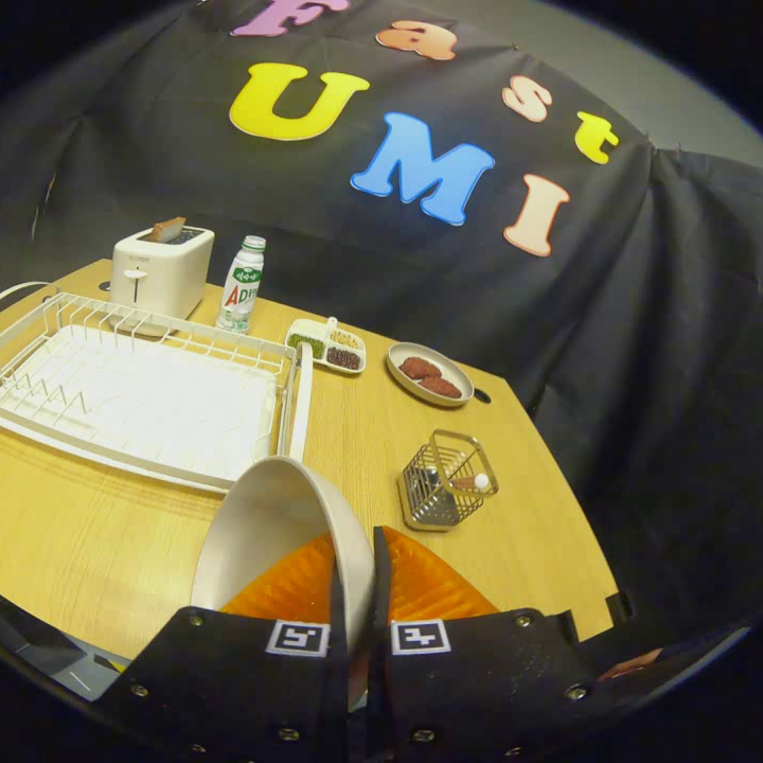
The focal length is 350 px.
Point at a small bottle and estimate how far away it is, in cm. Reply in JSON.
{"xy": [247, 266], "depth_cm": 46.5}
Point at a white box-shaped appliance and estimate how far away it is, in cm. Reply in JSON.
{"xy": [158, 282], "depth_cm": 39.7}
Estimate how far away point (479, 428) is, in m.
0.59
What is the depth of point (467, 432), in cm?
56.6
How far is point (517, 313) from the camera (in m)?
0.95
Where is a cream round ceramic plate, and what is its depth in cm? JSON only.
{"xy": [403, 351], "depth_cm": 70.7}
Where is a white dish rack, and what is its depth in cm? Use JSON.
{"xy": [176, 406], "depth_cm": 37.3}
